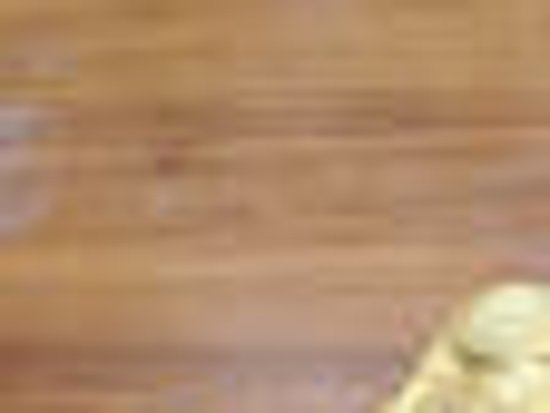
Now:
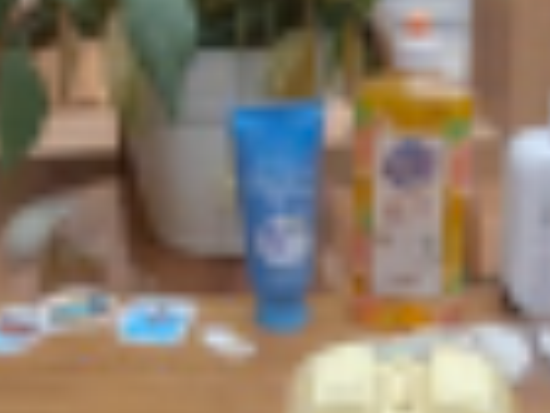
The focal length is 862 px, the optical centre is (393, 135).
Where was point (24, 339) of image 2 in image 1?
out of view
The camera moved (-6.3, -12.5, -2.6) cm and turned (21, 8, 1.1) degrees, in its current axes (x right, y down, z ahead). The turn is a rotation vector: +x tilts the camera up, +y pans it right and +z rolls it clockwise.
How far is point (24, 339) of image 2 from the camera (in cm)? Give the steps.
In image 1: out of view, so can't triangulate
Depth: about 56.1 cm
